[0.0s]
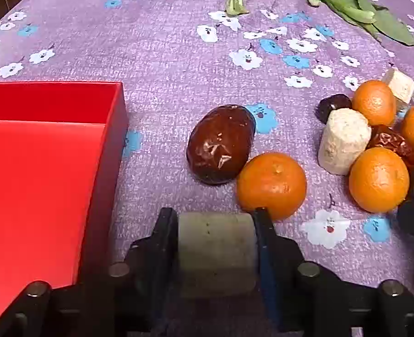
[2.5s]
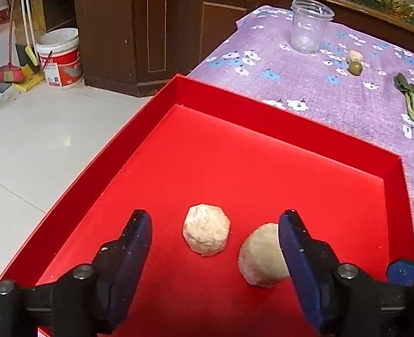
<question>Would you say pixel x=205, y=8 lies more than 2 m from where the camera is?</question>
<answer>nope</answer>
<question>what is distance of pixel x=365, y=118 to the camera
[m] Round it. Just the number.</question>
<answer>0.32</answer>
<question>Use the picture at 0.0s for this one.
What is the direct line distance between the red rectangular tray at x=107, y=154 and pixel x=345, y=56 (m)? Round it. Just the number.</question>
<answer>0.23</answer>
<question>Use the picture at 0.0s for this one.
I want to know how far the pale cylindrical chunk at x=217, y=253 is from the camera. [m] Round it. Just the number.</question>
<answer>0.10</answer>
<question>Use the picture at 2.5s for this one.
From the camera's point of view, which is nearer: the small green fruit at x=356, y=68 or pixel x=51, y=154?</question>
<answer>small green fruit at x=356, y=68</answer>
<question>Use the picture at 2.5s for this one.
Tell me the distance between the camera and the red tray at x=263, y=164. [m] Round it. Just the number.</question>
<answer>0.24</answer>
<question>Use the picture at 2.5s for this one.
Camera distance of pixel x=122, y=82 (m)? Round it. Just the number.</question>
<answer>1.55</answer>
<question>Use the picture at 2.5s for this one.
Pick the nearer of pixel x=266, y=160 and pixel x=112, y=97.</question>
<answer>pixel x=266, y=160</answer>
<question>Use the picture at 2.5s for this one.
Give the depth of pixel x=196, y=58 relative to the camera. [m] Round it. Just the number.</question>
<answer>1.49</answer>
